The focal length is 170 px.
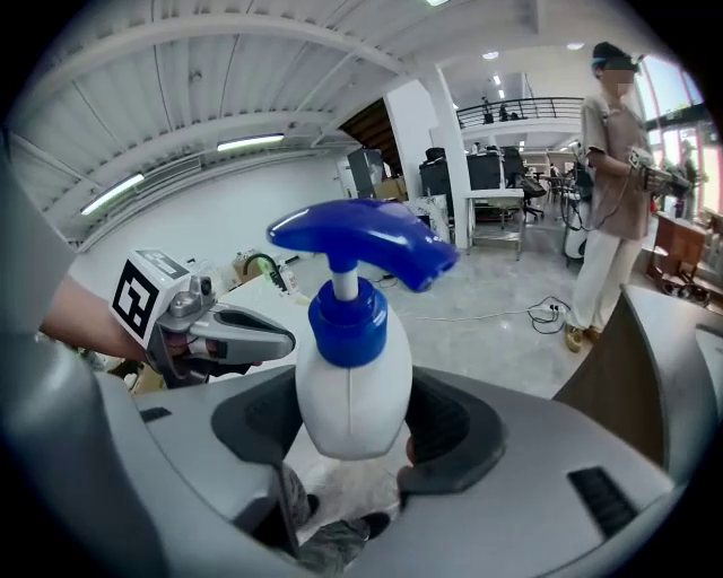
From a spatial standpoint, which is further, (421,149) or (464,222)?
(421,149)

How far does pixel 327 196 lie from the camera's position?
4.808 meters

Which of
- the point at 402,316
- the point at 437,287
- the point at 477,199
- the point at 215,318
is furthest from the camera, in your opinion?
the point at 477,199

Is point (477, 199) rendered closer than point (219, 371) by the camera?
No

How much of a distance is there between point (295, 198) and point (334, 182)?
1500 mm

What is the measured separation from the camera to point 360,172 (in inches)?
129.04

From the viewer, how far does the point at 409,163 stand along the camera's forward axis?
2.538 m

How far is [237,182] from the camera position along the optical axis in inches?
122.46

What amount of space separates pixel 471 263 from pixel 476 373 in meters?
1.486

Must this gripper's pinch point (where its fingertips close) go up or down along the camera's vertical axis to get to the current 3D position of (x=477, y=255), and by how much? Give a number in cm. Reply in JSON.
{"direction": "up", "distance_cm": 43.1}

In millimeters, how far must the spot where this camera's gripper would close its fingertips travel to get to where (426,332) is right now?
1259

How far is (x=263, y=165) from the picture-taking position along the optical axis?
3376mm

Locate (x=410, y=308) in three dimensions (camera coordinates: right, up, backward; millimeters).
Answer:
(463, -226, -1499)

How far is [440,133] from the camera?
2806mm

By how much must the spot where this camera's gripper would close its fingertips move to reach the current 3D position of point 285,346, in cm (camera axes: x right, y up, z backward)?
(-7.9, -1.9, -7.6)

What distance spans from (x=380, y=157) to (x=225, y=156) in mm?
3425

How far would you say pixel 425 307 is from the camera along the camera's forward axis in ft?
4.777

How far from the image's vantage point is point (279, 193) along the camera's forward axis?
384.0cm

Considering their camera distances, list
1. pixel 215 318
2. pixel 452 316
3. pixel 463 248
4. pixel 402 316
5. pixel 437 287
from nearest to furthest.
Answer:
pixel 215 318
pixel 452 316
pixel 402 316
pixel 437 287
pixel 463 248

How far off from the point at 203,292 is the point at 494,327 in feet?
4.907

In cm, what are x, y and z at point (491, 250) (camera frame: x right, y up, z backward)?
(187.4, 47.8, -203.9)

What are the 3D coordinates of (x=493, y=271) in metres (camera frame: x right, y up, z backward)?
(1.481, 0.137, -1.610)

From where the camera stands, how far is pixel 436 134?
2.848m

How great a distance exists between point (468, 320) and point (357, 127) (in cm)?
445.5

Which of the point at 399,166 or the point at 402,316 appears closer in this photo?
the point at 402,316

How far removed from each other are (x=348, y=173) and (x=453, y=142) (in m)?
4.149

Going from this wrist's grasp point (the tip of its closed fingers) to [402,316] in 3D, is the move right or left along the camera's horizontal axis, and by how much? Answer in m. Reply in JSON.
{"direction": "right", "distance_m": 0.382}
